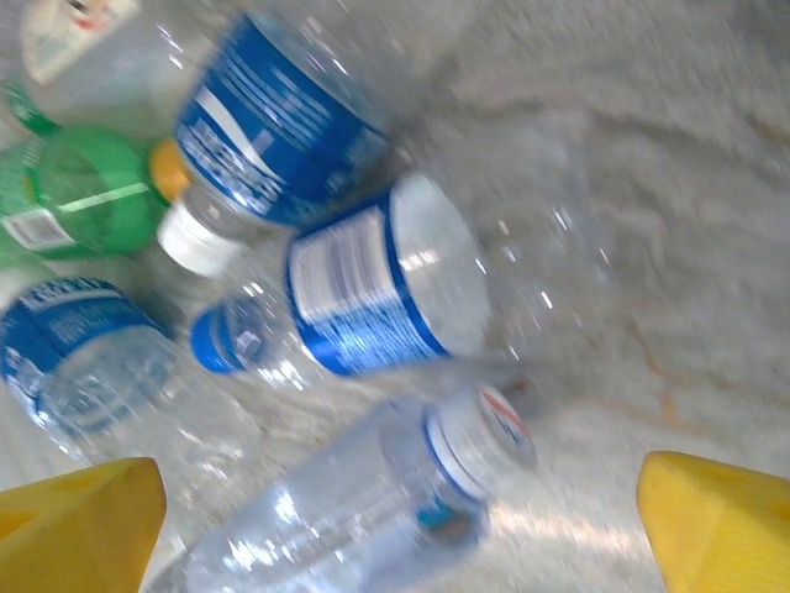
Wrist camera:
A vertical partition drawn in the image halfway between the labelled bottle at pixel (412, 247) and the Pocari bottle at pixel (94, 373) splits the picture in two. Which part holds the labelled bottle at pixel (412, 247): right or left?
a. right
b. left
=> a
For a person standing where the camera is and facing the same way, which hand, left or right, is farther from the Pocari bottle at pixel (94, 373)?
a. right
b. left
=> a
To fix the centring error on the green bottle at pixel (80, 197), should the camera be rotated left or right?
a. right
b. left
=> b
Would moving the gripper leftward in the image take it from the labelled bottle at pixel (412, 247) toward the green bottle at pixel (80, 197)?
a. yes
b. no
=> a
